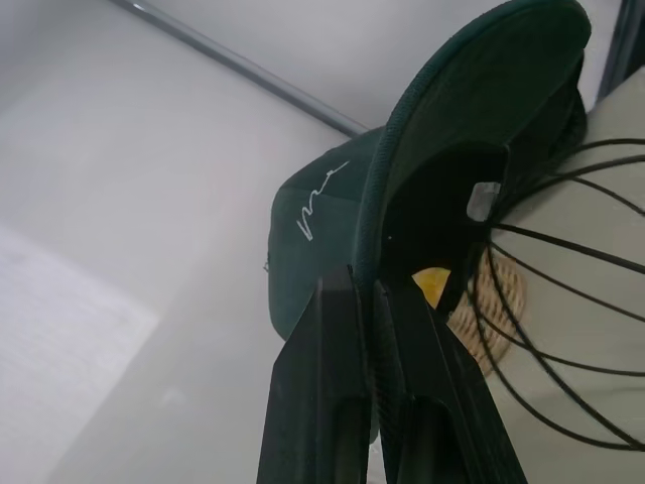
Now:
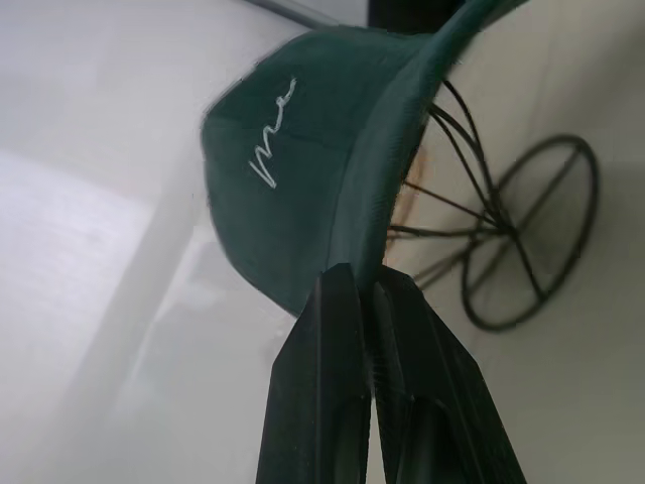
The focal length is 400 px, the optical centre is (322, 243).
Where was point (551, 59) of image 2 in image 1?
out of view
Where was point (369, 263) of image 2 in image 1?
on the gripper
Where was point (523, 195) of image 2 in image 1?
out of view
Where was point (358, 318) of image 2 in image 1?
on the gripper
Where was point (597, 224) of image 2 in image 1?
out of view
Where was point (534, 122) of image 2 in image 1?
out of view
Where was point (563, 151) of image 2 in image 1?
out of view
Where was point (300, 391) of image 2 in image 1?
on the gripper
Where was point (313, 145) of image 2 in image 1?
moved
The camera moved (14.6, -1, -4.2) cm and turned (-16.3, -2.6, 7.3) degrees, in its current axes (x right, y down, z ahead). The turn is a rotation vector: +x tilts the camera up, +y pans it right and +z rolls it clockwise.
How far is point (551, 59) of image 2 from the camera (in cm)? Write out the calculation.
In image 1: out of view, so can't triangulate
Depth ≈ 28.7 cm
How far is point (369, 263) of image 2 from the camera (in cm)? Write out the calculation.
In image 1: it moves with the camera, so can't triangulate
Depth ≈ 8.5 cm
